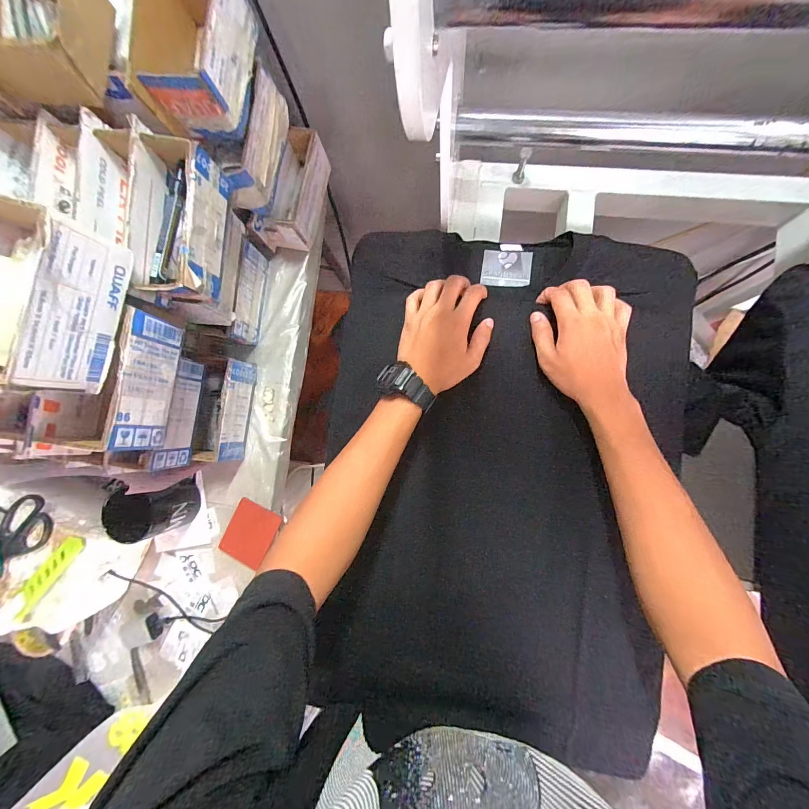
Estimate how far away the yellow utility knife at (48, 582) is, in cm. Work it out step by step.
Edges: (80, 537), (16, 620)
Physical size across the view ≈ 14.2 cm
Apparent size = √((80 − 16)² + (620 − 537)²) = 105 px
Focal length ≈ 340 px
Distance = focal length × physical size ÷ apparent size = 340 × 14.2 ÷ 105 = 46.0 cm
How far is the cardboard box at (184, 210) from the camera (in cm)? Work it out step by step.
Edges: (187, 140), (184, 300)
Physical size across the view ≈ 18.3 cm
Apparent size = √((187 − 184)² + (300 − 140)²) = 160 px
Distance = focal length × physical size ÷ apparent size = 340 × 18.3 ÷ 160 = 38.9 cm
